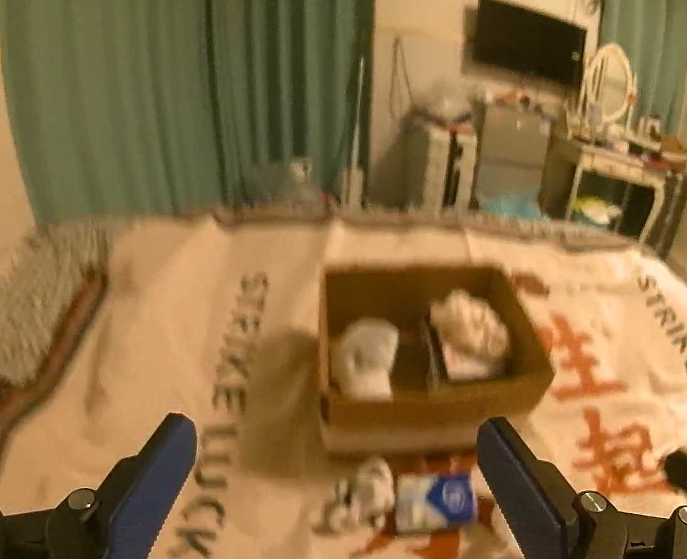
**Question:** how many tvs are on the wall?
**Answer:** just one

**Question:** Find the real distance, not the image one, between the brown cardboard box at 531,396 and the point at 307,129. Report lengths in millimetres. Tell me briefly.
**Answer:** Straight line: 2138 mm.

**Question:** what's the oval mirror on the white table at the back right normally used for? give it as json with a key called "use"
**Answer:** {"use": "looking at your reflection, like when doing makeup or hair"}

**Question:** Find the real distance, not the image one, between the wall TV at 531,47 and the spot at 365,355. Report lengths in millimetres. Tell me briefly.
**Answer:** Somewhere around 2253 mm.

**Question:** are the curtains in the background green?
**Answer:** yes, the curtains at the back are a teal green.

